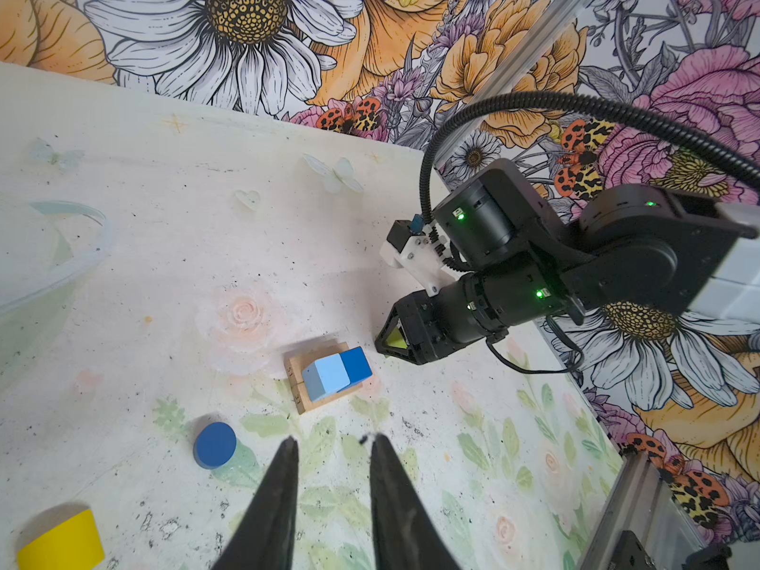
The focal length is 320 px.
Query: Please say distance from gripper finger tip until the yellow half-round. Don't use digits.
Result: Twenty-one centimetres
Query: What's the horizontal offset of the blue cylinder from the tool tip in this view? Don't use digits.
Result: Left by nine centimetres
Query: After a 20 centimetres push forward along its pointing axis, is the end effector still shy of the blue cylinder?
Result: No
